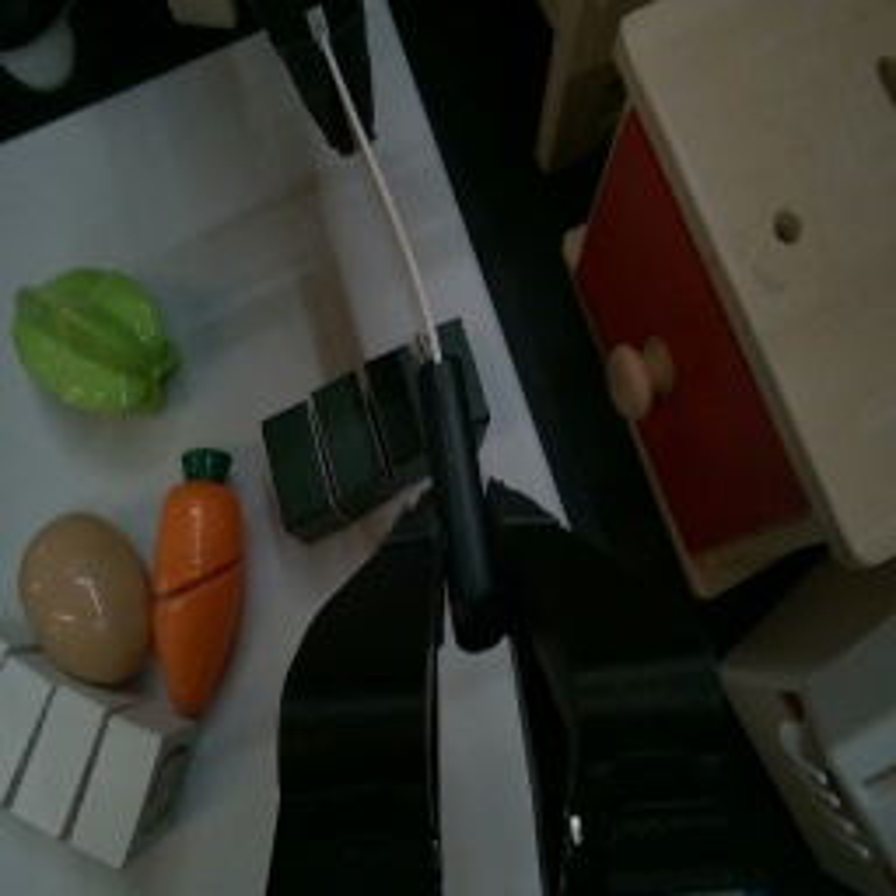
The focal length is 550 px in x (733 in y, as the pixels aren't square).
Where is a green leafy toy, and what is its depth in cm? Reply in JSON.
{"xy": [96, 341], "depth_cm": 23.9}
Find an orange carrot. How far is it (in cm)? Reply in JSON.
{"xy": [197, 575], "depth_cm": 22.9}
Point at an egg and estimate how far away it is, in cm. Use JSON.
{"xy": [85, 593], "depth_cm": 22.2}
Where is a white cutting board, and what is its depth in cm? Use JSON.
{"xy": [267, 257], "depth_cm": 29.3}
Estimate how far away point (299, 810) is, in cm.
7.1
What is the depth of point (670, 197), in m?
0.19
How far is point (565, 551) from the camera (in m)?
0.10
